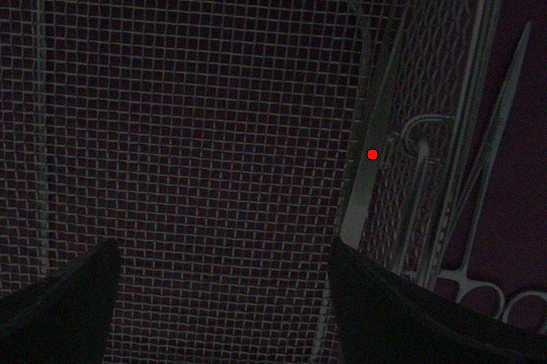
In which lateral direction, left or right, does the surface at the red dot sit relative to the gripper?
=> Right
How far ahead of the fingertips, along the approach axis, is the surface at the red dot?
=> Roughly 63 millimeters
